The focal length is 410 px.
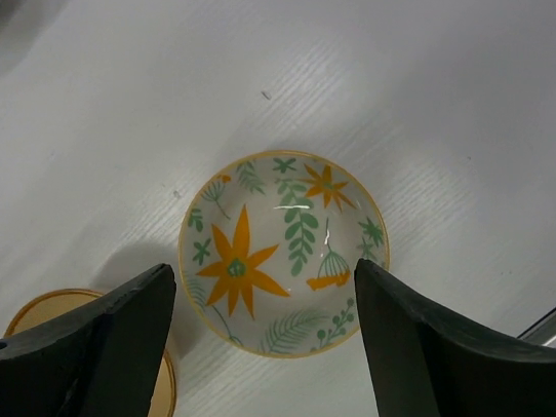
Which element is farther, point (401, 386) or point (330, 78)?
point (330, 78)

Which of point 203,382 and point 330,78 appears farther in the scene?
point 203,382

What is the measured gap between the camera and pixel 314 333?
243 mm

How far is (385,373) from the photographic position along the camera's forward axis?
0.357 feet

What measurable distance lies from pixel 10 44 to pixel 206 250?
19.6 cm

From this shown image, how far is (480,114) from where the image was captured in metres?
0.262

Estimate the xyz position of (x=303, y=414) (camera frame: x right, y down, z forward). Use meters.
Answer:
(0.019, 0.153, 0.296)

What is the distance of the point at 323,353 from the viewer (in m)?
0.289

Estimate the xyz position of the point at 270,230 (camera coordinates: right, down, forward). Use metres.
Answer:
(-0.005, 0.015, 0.277)

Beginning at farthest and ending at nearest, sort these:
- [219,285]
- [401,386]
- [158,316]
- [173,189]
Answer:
[173,189] → [219,285] → [158,316] → [401,386]

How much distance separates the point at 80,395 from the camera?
0.078 meters

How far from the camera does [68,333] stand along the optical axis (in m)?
0.083

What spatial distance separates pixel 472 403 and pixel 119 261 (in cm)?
27.2

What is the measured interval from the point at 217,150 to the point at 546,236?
22.9cm

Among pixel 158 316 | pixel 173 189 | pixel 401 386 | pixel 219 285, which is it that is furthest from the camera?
pixel 173 189

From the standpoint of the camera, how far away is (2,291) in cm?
29.9

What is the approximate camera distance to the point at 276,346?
0.240m

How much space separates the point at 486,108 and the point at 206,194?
18.7 centimetres

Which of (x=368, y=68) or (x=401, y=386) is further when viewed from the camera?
(x=368, y=68)

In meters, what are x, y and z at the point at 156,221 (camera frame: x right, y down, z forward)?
(-0.086, 0.009, 0.285)

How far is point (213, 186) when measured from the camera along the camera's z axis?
0.751 feet

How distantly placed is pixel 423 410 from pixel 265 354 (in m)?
0.167

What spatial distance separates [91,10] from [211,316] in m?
0.215
